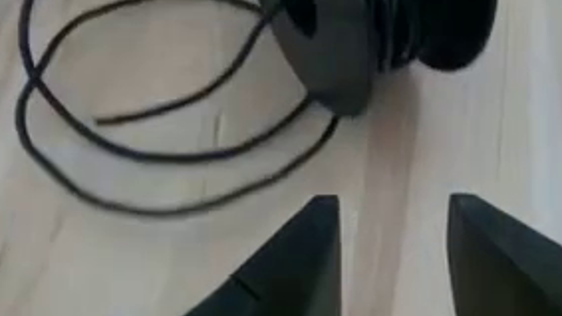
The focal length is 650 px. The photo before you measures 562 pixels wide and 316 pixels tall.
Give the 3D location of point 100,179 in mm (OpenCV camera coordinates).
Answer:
(-45, 5, 165)

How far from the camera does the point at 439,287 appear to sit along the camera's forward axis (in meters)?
0.157

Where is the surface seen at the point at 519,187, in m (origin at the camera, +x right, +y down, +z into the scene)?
(0.064, 0.008, 0.167)

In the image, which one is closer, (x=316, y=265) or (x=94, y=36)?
(x=316, y=265)

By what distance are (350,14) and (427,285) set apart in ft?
0.228

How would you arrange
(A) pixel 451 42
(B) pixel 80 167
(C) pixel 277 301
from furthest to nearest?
1. (B) pixel 80 167
2. (A) pixel 451 42
3. (C) pixel 277 301

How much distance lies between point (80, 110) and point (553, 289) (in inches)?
5.26

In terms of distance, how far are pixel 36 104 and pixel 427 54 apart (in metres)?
0.101

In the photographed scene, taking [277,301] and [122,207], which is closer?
[277,301]

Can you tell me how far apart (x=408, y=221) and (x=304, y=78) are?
0.149 feet

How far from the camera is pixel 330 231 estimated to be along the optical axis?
0.089 m

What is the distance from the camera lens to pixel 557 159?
0.557 ft

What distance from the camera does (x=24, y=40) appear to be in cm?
17.8

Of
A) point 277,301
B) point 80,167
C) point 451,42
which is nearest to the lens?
point 277,301

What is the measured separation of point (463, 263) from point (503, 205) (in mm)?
73

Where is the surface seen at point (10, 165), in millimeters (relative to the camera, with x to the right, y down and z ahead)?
(-67, 2, 165)

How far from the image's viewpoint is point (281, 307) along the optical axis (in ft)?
0.223

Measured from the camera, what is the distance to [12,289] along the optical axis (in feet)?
0.506

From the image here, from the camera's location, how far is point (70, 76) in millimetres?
175

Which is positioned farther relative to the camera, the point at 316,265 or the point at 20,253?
the point at 20,253

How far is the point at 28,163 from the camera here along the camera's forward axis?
0.165 metres

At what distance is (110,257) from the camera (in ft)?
0.516
